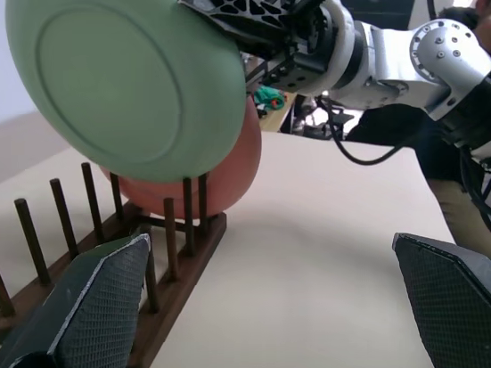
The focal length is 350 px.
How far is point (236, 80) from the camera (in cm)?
23.0
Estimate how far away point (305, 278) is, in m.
0.332
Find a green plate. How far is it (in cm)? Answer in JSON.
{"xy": [137, 82], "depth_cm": 22.4}
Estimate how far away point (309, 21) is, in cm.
24.0
